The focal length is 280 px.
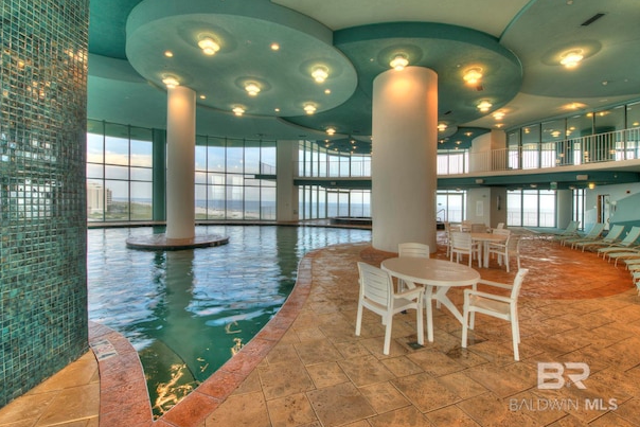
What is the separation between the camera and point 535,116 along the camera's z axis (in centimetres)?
1267

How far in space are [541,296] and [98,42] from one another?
12013 mm

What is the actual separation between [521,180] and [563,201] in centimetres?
848

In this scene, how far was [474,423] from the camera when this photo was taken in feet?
5.57

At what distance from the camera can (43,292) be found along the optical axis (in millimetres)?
2016

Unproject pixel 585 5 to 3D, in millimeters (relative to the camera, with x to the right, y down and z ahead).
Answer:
(4692, -3669, 5064)

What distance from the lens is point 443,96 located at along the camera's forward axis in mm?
9552

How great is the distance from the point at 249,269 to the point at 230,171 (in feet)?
48.7

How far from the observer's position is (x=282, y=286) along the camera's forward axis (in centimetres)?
494

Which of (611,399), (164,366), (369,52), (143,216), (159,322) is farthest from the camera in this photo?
(143,216)

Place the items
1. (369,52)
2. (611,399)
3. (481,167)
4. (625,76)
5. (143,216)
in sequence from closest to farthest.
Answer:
(611,399) → (369,52) → (625,76) → (481,167) → (143,216)

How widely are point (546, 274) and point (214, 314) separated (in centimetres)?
601

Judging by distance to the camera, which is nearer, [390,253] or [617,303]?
[617,303]

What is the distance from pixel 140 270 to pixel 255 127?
36.2 ft

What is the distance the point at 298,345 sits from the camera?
264 centimetres

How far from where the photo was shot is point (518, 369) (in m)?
2.29

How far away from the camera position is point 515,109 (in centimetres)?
1174

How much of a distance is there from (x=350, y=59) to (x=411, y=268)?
19.7 ft

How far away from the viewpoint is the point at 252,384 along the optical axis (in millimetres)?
2040

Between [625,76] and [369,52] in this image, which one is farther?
[625,76]

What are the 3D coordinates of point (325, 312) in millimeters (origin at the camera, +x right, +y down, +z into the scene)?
(73, 1224, 3518)

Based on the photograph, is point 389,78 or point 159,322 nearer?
point 159,322

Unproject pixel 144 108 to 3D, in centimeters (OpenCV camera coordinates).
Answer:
(-779, -466, 1263)
